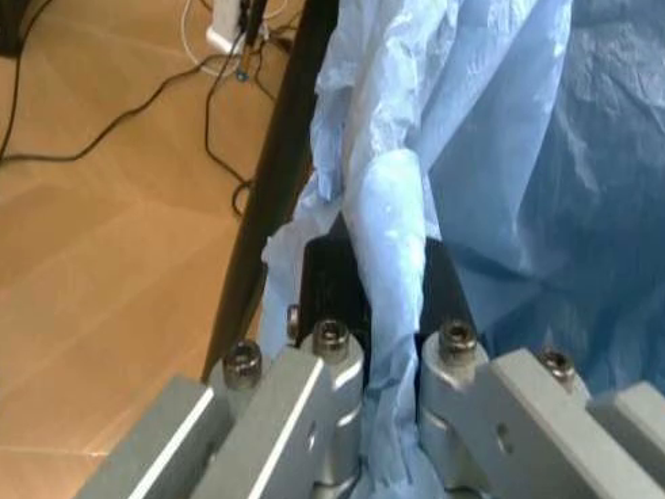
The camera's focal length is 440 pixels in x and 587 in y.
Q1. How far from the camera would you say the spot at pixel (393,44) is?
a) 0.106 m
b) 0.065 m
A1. a)

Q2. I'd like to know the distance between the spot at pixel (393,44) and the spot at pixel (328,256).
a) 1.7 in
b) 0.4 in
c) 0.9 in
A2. a)

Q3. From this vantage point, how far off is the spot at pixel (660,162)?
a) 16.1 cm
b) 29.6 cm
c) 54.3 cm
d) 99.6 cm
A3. a)

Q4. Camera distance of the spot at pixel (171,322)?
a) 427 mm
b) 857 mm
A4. b)

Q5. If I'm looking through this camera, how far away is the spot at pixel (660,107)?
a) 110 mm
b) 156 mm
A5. b)

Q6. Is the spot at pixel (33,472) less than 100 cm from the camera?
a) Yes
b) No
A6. a)

